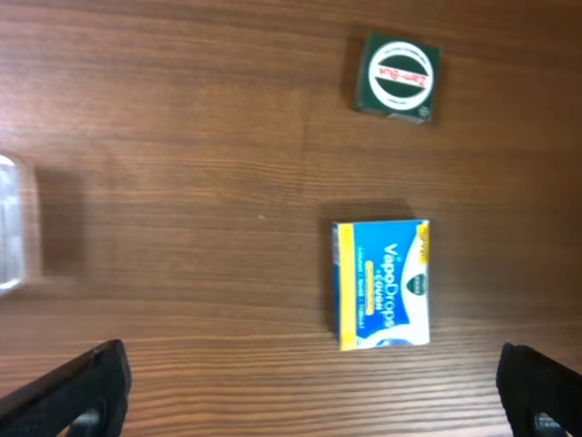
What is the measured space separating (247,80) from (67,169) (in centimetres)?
16.6

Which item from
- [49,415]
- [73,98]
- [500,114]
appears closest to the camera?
[49,415]

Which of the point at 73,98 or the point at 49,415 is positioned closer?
the point at 49,415

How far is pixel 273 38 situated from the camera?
1.128ft

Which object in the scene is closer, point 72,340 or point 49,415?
point 49,415

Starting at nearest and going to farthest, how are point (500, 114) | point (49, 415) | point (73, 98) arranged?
point (49, 415)
point (73, 98)
point (500, 114)

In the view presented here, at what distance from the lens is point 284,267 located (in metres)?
0.358

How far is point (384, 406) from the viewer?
1.232 feet

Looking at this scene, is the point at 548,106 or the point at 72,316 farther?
the point at 548,106

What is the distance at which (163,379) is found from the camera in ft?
1.165

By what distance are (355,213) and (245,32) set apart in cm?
18.5

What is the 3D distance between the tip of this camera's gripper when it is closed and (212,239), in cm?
26.8

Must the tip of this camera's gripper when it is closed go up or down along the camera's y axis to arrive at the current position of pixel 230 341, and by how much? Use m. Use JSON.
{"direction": "down", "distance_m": 0.076}

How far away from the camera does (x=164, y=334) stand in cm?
35.3

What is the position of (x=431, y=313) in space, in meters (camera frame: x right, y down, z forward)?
(0.137, 0.093, 0.373)

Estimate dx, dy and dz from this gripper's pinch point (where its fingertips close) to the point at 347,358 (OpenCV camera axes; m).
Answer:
(0.046, 0.098, 0.274)

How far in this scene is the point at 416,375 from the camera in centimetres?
37.6

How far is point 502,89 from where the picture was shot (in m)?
0.365

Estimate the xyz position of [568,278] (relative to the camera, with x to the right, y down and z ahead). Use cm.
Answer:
(28.9, 6.3, 38.5)

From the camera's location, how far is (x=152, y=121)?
0.340m

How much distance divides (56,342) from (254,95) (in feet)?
0.879

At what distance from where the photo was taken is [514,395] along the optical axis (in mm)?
81

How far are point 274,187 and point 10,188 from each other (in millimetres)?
204

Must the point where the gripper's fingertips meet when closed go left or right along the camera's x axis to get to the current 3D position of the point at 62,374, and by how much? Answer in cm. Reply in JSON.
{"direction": "left", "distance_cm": 5.0}

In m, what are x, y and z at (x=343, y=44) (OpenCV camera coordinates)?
(0.048, -0.157, 0.349)

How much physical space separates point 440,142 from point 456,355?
0.689ft

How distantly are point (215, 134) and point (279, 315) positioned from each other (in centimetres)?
17.0
